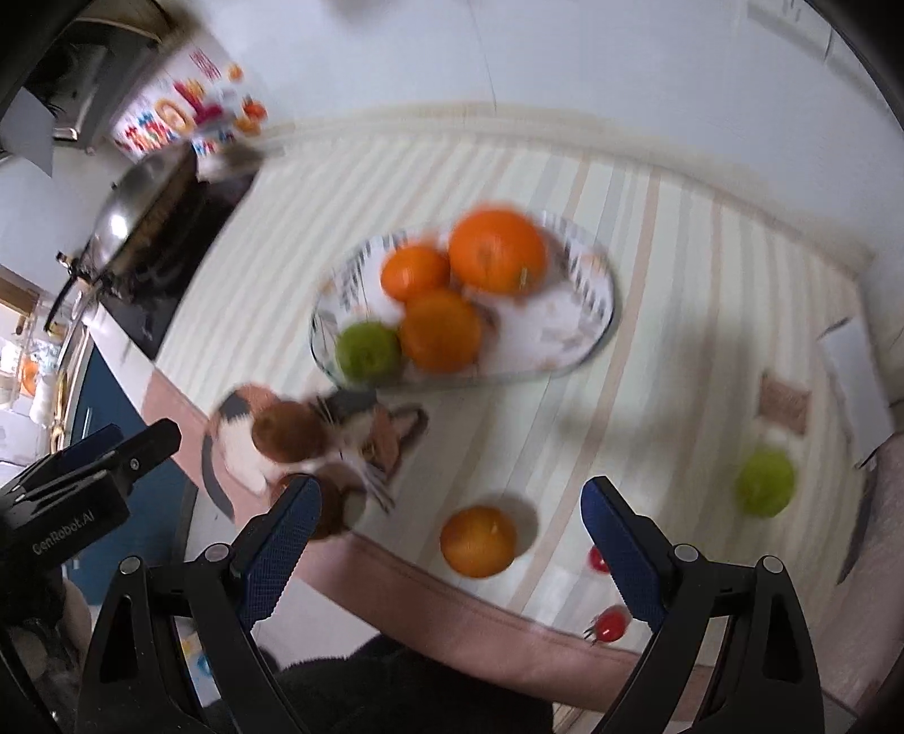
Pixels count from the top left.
How far should the jaws open to grab the green apple at (368, 348)? (in centimetres)
5.2 cm

Please compute the straight-line distance between the green apple at (368, 348) and the patterned plate at (588, 333). (in centimetres)
17.1 cm

What's the z-distance of the patterned plate at (588, 333) from the camera? (in centimetres)
25.7 cm

